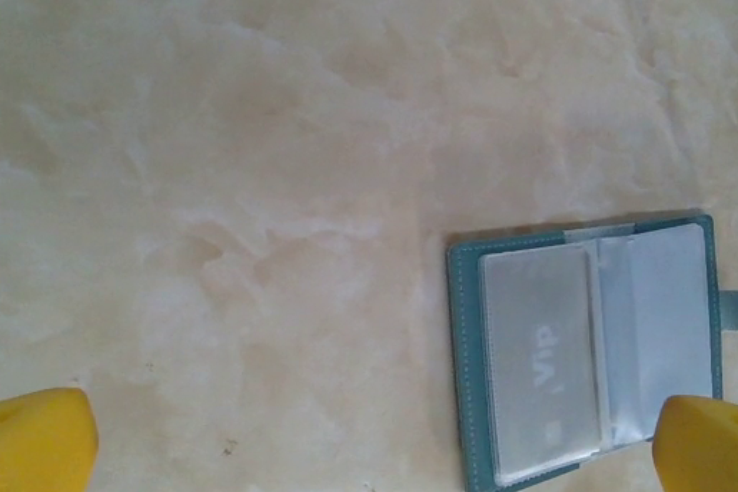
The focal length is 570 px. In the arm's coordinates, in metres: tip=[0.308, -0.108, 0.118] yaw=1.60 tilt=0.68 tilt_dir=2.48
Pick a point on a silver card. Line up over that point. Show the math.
Silver card: at (539, 362)
Spot straight below the gripper: (230, 332)
Offset right in the image ≈ 0.126 m
Offset up in the image ≈ -0.019 m
Image right, in the arm's axes = (cos(yaw), sin(yaw)) = (cos(1.60), sin(1.60)) = (-0.029, 1.000)
Image up, in the arm's axes = (-sin(yaw), cos(yaw)) = (-1.000, -0.029)
Move = offset right × image right + offset up × image up = 0.126 × (-0.029, 1.000) + (-0.019) × (-1.000, -0.029) = (0.015, 0.127) m
New position = tip + move = (0.308, -0.108) + (0.015, 0.127) = (0.323, 0.019) m
Length of the move = √(0.015² + 0.127²) = 0.128 m
Lined up before moving (within 0.02 m)? 0.128 ≥ 0.02, so no
